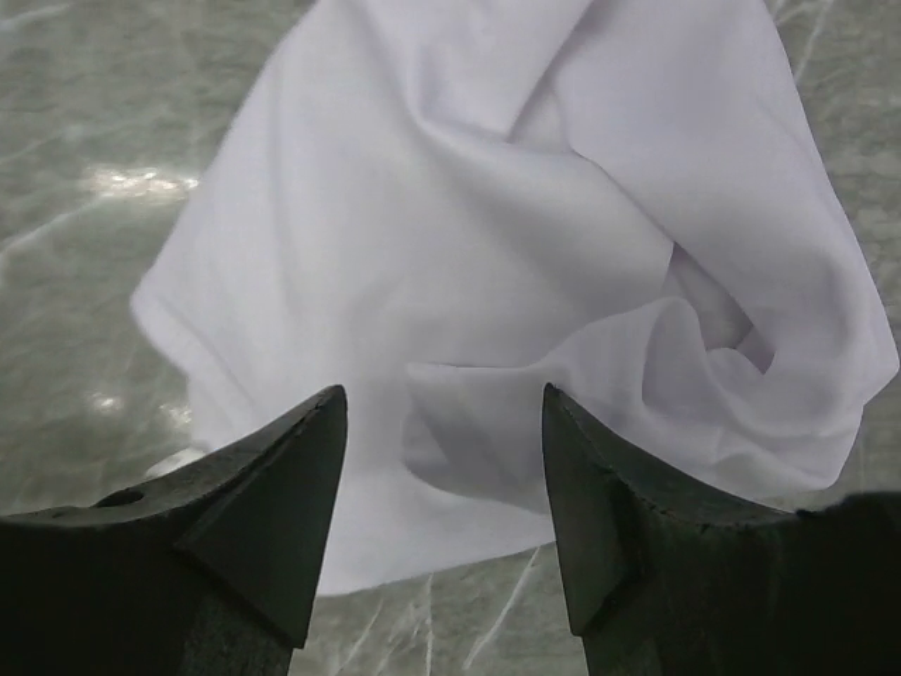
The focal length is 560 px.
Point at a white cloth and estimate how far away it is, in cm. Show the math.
Pixel: (535, 240)
Endpoints: (148, 337), (830, 188)
Size in pixels = sqrt((830 - 148)^2 + (337 - 188)^2) = 698 px
True size: about 21.3 cm
Distance from the camera = focal length * true size / size in pixels = 560 * 21.3 / 698 = 17.1 cm
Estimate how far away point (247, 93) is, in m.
0.22
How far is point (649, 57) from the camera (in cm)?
15.2
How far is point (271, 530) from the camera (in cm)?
9.2
